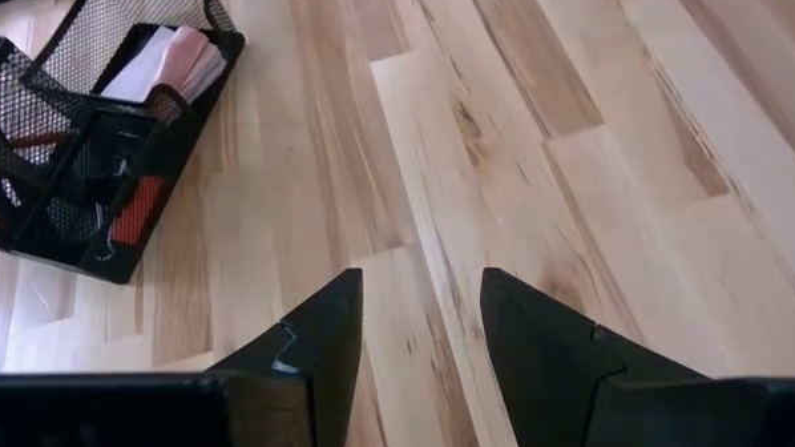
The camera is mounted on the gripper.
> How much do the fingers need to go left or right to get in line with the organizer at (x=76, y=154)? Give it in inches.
Estimate: 8.7 inches to the left.
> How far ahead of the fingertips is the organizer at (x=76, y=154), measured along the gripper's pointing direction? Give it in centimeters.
It's 18.4 centimeters.
